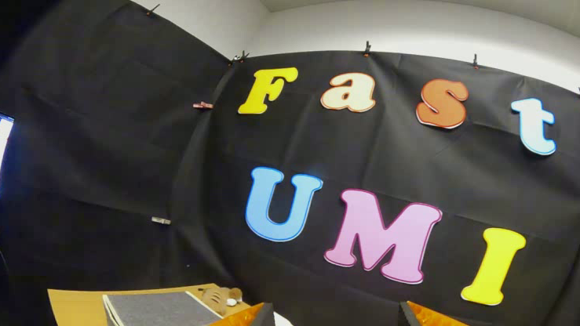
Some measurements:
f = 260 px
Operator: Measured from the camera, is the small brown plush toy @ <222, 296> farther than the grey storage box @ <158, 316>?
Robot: Yep.
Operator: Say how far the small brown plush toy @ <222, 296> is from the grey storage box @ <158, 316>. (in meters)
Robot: About 0.441 m.
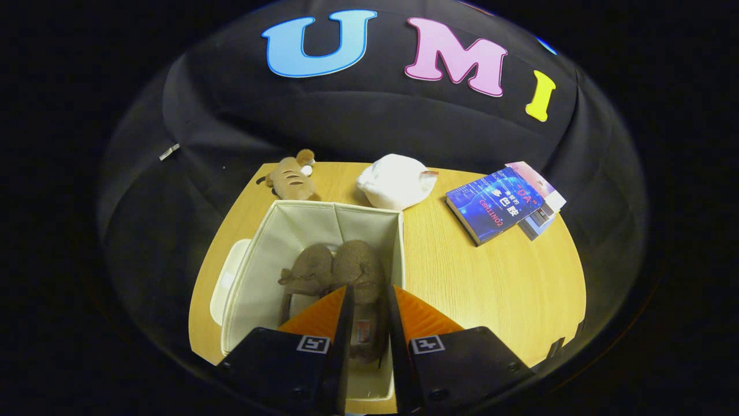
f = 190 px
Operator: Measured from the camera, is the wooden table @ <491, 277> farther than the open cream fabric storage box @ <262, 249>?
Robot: Yep.
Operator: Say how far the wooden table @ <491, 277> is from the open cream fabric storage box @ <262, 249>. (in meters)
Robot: About 0.446 m.
